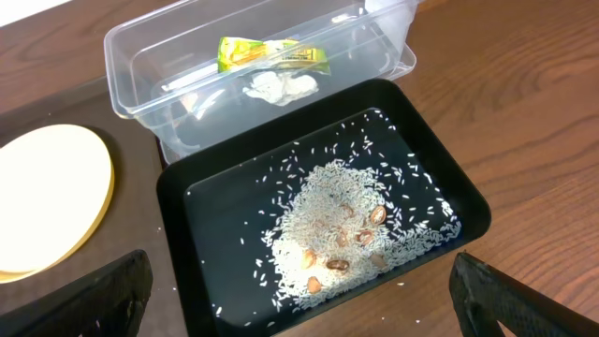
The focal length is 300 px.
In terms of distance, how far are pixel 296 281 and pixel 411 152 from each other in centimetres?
17.5

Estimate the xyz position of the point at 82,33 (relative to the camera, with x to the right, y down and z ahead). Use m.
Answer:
(-0.346, -0.217, 0.486)

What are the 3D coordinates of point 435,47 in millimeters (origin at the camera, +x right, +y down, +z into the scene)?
(173, -150, 376)

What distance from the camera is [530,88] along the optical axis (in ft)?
1.097

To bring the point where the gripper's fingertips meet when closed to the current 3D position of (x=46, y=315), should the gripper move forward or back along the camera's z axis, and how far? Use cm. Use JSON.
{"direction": "back", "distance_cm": 3.6}

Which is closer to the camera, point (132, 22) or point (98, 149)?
point (132, 22)

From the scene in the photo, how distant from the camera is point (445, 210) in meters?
0.289

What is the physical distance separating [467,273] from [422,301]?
0.203 m

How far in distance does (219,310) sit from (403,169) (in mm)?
225

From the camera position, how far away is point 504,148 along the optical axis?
308 mm

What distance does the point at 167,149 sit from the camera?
35.3 centimetres

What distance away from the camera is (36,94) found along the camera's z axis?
438mm

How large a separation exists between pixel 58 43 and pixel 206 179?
1.257ft

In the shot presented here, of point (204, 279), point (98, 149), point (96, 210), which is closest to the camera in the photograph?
point (204, 279)

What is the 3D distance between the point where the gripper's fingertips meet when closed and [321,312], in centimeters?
18.3

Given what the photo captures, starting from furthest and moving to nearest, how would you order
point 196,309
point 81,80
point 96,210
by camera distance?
1. point 81,80
2. point 96,210
3. point 196,309

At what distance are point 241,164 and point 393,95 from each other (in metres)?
0.181

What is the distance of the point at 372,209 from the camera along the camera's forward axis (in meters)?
0.298

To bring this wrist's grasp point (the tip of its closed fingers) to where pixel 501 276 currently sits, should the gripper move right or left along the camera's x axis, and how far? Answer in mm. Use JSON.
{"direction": "right", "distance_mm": 52}

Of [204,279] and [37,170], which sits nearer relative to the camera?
[204,279]

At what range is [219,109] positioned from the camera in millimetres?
321

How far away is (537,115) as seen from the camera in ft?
1.046

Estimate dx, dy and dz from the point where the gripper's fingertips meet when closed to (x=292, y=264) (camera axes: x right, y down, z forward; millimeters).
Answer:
(-4, 57, 191)

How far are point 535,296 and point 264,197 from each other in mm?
266

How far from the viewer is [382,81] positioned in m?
0.321

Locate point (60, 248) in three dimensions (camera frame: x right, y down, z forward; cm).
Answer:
(-25.0, 8.6, 31.9)

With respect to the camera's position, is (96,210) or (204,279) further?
(96,210)
